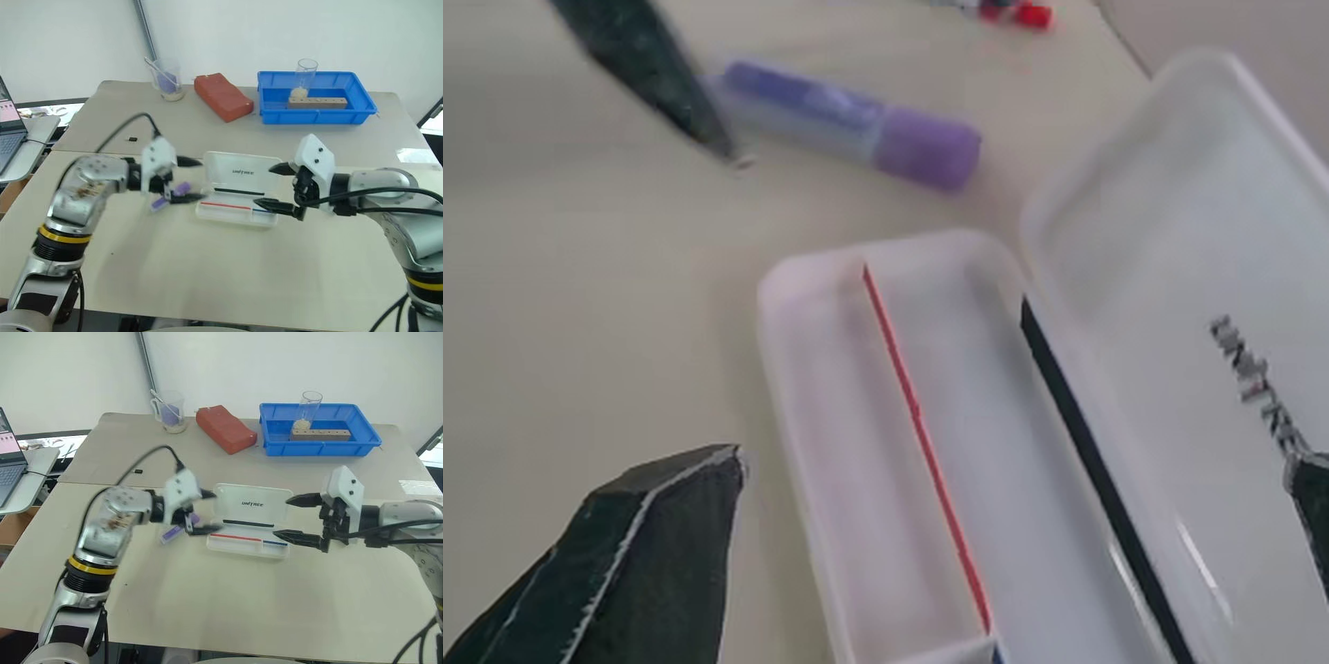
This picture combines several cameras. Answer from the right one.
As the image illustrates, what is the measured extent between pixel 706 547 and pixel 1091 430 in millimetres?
183

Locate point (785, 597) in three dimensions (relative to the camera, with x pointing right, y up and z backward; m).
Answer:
(-0.027, -0.072, -0.227)

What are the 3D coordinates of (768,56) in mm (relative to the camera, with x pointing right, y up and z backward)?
(-48, 115, -365)

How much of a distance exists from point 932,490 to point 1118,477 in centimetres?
5.5

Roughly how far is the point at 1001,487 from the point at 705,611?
0.546 ft

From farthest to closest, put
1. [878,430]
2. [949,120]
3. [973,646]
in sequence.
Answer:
[949,120], [878,430], [973,646]

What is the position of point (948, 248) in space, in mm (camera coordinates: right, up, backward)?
(23, 29, -299)

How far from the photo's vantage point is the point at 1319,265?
0.21 meters

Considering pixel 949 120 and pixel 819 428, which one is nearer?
pixel 819 428

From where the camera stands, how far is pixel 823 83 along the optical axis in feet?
1.10

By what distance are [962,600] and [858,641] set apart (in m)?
0.03

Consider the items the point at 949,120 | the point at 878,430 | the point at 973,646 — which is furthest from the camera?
the point at 949,120

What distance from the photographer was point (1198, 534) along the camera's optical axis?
0.22 meters

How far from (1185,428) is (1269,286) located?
0.04m

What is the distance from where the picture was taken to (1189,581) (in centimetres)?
22.2

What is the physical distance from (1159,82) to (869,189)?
4.48 inches

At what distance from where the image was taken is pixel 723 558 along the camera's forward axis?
3.76 inches

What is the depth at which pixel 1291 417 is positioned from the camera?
206mm

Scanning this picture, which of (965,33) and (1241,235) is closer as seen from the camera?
(1241,235)

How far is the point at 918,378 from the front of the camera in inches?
10.54

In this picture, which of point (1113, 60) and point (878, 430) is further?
point (1113, 60)

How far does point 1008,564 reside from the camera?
0.758 feet

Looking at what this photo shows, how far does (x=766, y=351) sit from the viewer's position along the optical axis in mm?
273
